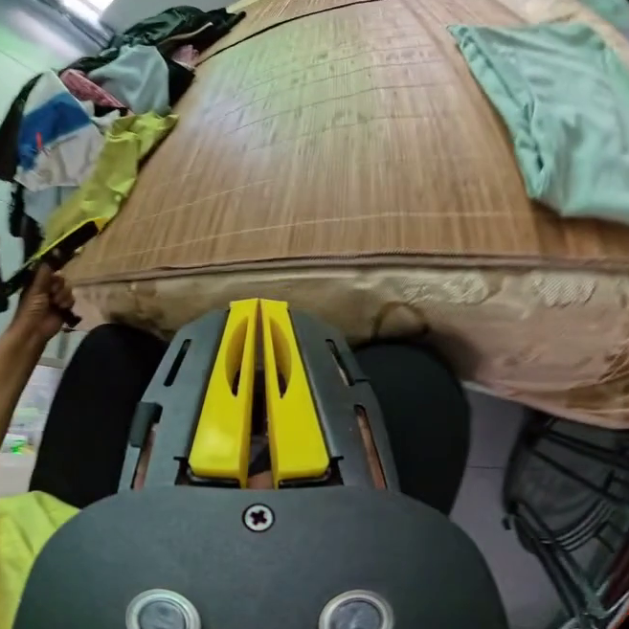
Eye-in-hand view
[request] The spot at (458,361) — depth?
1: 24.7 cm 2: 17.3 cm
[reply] 1
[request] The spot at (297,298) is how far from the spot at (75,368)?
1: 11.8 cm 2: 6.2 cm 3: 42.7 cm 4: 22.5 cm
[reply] 3
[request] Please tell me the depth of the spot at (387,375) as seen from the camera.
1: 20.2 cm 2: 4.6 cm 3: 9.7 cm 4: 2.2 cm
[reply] 1
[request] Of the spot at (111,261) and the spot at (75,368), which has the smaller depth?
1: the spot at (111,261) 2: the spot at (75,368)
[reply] 2
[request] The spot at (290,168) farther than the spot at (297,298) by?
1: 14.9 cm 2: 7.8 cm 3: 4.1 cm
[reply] 3
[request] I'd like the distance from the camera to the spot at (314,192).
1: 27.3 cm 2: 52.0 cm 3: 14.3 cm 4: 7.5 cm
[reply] 1
